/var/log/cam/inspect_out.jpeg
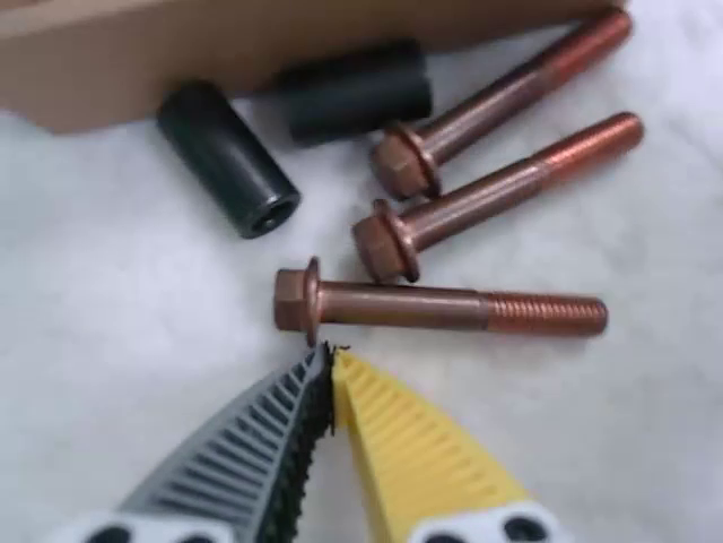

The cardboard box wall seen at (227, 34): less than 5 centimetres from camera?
no
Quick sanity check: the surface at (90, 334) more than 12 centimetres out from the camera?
yes
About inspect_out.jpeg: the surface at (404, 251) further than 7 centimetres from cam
yes
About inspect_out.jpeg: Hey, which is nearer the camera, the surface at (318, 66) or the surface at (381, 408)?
the surface at (381, 408)
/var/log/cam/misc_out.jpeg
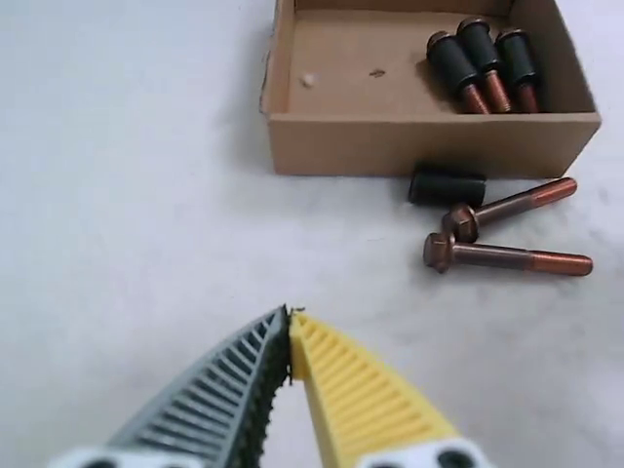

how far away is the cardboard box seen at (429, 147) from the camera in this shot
approximately 28.7 centimetres
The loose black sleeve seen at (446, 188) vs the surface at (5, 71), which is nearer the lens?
the loose black sleeve seen at (446, 188)
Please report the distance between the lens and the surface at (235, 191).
approximately 29.6 centimetres
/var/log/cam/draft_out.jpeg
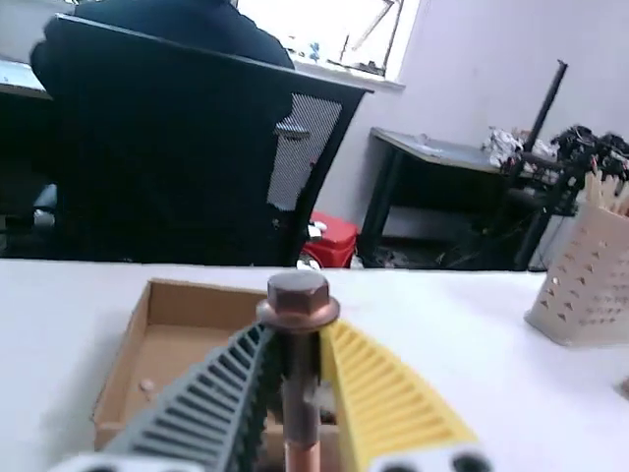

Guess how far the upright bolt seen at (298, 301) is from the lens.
approximately 11.7 centimetres
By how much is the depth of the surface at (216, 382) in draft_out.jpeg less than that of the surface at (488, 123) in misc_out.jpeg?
17.2 centimetres
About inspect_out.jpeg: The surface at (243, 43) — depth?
approximately 13.6 centimetres
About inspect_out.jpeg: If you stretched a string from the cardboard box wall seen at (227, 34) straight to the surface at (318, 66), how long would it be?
approximately 2.8 centimetres
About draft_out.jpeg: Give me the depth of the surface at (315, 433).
approximately 13.2 centimetres
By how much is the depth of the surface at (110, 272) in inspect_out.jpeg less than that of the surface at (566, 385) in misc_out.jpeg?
8.1 centimetres
